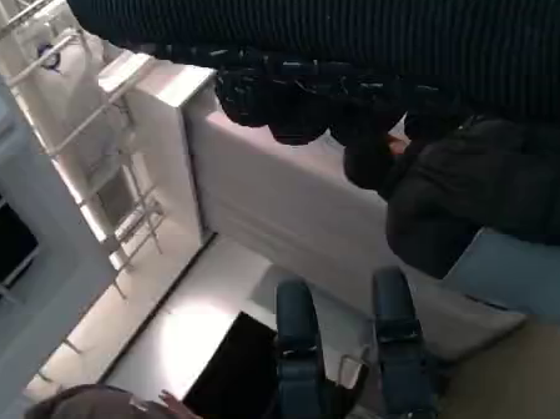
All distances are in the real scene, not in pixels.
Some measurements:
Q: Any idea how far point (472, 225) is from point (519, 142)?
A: Around 0.24 m.
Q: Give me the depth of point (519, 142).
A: Estimated at 1.22 m.
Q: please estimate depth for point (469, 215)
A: Looks like 1.25 m.
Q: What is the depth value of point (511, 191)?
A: The camera is 1.18 m from point (511, 191).
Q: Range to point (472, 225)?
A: 1.28 m from the camera.
